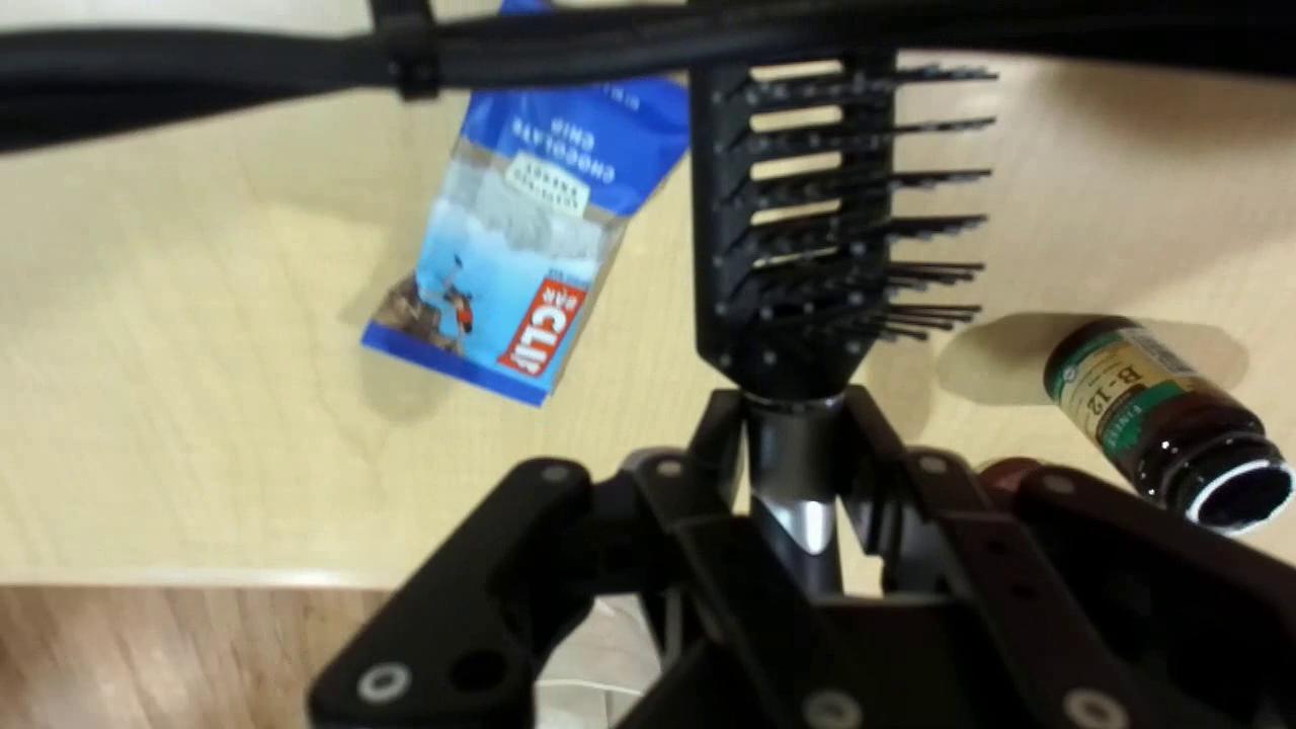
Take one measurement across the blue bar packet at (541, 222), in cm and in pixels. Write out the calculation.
Actual span ≈ 6.6 cm
Endpoints: (443, 178), (615, 256)
Span in the image = sqrt((615 - 443)^2 + (256 - 178)^2) = 189 px
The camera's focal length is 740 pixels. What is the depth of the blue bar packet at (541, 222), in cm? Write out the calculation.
Depth = focal length * actual span / span in the image = 740 * 6.6 / 189 = 25.8 cm
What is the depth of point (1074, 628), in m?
0.082
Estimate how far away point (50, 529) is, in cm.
35.2
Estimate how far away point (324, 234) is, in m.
0.276
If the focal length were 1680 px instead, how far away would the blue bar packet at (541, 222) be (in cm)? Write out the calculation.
Depth = focal length * actual span / span in the image = 1680 * 6.6 / 189 = 58.7 cm
